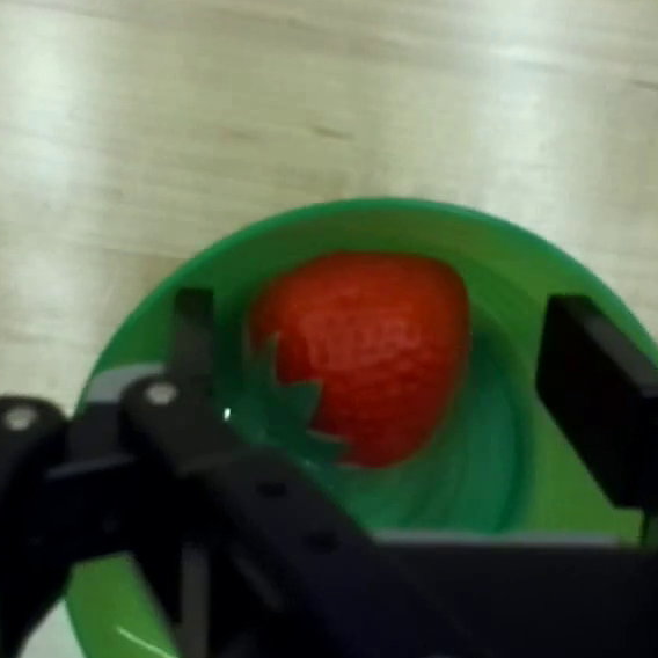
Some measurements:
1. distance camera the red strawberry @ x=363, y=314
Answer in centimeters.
17 centimetres
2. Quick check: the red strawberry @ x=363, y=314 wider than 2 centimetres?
Yes
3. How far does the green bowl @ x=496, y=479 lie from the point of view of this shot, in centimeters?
19 centimetres
